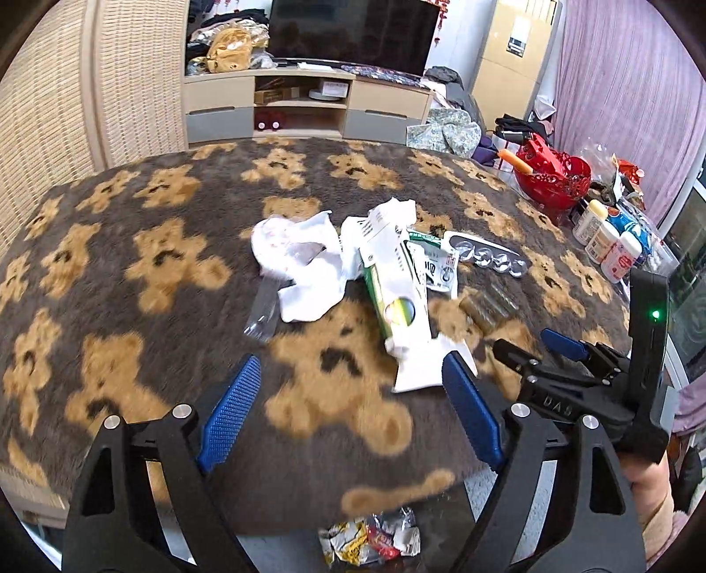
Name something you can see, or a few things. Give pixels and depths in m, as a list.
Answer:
- crumpled wrappers (397, 282): 0.189 m

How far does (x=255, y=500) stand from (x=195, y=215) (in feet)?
0.93

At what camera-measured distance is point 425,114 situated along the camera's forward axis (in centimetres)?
135.3

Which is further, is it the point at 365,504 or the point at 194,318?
the point at 194,318

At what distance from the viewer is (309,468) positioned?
0.14 metres

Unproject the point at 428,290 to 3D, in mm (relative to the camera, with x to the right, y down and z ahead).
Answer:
(70, 6, 247)

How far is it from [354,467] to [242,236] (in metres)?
0.23

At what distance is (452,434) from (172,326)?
0.734 ft

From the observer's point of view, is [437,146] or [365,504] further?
[437,146]

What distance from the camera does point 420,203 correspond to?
1.164 feet

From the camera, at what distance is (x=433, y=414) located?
0.17m

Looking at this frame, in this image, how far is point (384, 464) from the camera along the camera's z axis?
5.64 inches

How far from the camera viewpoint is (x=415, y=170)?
434 millimetres

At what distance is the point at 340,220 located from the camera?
0.971ft

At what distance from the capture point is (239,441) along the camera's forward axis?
13.7 cm

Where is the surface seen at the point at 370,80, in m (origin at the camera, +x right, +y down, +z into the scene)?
(0.089, -1.074, 1.141)

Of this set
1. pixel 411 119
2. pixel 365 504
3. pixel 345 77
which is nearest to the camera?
pixel 365 504

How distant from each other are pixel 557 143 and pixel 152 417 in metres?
2.38
